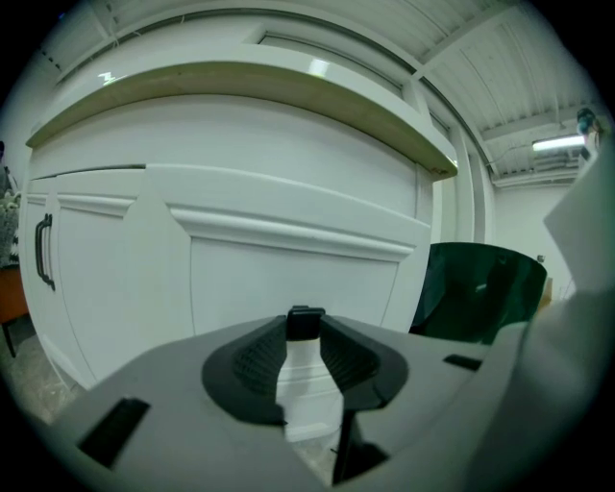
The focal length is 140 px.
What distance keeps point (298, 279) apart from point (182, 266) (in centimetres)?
10.5

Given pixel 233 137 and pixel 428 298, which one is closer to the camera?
pixel 233 137

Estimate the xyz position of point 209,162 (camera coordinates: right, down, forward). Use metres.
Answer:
(-0.093, -0.080, 0.113)

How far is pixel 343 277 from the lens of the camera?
140 millimetres

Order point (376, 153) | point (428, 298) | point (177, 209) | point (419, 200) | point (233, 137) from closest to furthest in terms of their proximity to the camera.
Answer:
1. point (177, 209)
2. point (233, 137)
3. point (376, 153)
4. point (419, 200)
5. point (428, 298)

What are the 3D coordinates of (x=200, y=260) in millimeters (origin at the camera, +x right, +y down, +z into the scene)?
(-91, 13, 110)

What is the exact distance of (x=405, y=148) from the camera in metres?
0.152

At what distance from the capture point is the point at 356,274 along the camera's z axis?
0.143 meters

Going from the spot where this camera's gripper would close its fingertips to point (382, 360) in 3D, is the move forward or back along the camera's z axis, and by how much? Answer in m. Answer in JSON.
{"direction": "back", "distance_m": 0.059}

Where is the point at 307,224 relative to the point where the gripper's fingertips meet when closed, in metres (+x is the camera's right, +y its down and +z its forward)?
(-0.007, -0.072, 0.013)

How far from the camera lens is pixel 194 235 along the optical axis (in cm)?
10.7

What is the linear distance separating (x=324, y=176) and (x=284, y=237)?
2.99 inches

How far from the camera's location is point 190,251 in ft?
0.349

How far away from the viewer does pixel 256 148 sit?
0.123 meters

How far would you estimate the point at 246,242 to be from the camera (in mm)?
116

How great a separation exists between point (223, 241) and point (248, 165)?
74mm

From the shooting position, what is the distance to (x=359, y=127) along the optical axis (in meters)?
0.137

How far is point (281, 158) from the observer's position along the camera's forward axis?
127 mm

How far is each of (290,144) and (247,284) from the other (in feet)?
0.466

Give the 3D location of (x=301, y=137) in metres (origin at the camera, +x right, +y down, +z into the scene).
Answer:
(-0.005, -0.113, 0.130)

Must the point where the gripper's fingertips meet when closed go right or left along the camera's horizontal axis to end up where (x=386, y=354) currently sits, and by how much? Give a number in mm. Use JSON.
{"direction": "right", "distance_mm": 30}

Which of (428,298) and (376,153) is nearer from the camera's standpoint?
(376,153)

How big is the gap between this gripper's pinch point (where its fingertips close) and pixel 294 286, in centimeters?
3.1

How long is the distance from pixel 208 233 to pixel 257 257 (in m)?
0.046

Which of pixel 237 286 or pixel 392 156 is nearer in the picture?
pixel 237 286

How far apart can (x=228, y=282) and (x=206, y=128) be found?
161mm

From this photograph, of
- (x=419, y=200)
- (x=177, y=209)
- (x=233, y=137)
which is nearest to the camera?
(x=177, y=209)
